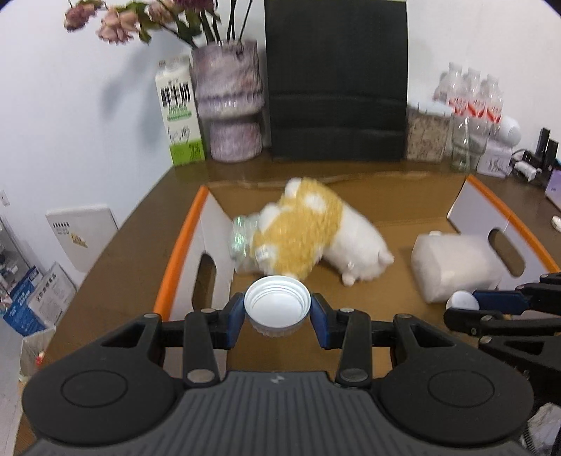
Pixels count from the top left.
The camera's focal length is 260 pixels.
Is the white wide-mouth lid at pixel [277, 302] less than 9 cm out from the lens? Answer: No
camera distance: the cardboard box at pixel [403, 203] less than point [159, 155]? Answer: Yes
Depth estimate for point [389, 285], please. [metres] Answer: Roughly 0.238 m from the viewpoint.
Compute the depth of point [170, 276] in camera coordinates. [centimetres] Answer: Around 17.0 cm.
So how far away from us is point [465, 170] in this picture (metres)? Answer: It's about 0.432 m away.
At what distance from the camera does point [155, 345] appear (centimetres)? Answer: 7.7 cm or so.
